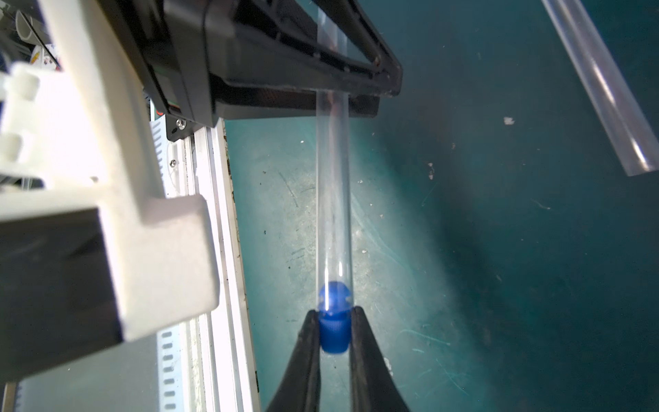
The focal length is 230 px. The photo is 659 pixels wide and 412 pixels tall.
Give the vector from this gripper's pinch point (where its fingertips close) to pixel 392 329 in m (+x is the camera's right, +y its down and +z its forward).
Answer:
(0.047, 0.046, 0.080)

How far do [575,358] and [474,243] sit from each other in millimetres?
76

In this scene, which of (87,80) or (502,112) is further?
(502,112)

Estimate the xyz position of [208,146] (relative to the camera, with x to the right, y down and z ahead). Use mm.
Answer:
(-155, -56, 295)

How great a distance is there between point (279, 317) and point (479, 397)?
0.523 feet

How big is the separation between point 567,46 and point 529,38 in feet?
0.076

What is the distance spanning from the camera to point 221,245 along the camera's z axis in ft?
0.848

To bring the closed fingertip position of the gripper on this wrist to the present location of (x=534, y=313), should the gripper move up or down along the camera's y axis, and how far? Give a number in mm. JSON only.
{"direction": "down", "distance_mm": 20}

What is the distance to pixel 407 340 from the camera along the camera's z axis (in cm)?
17.0

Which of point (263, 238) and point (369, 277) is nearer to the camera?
point (369, 277)

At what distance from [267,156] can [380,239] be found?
145 mm

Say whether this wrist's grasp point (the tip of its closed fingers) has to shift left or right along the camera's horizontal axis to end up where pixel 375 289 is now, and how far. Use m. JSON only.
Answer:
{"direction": "right", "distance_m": 0.036}

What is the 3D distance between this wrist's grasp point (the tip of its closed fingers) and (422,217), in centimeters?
11.5

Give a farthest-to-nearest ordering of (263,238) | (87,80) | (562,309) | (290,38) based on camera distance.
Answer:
1. (263,238)
2. (562,309)
3. (290,38)
4. (87,80)

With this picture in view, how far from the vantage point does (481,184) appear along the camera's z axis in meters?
0.167

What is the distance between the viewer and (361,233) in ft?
0.645

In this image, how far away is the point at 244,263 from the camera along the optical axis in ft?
0.797

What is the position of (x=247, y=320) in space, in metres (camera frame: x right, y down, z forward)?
(-0.082, 0.119, 0.230)

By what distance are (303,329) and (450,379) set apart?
138mm

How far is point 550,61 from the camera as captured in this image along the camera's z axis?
6.37 inches

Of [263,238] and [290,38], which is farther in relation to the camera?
[263,238]

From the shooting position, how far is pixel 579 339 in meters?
0.135

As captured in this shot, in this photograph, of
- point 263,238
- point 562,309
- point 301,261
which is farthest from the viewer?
point 263,238

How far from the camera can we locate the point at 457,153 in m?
0.177

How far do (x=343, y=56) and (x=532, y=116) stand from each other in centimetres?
15.4

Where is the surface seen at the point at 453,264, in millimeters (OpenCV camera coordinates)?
(89, 48, 166)

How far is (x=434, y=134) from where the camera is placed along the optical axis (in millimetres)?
186
